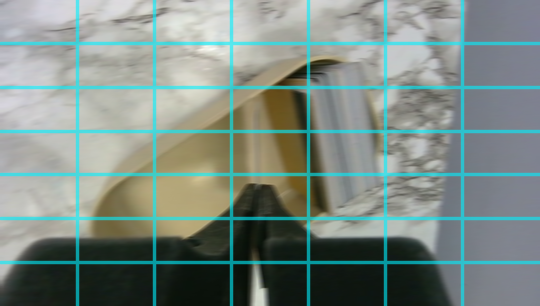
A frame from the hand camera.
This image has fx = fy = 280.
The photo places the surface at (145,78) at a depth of 17.0 cm.
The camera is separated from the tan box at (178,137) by 15.7 cm.
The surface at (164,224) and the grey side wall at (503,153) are 32.5 cm apart.
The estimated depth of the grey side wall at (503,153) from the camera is 27.6 cm.
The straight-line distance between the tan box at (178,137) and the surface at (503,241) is 35.5 cm.
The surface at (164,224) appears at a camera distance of 19.9 cm.
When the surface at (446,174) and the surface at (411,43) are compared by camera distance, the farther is the surface at (446,174).
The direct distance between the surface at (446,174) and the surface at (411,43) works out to 16.6 cm.
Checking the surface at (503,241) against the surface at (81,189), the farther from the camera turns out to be the surface at (503,241).
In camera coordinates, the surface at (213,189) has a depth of 20.4 cm.
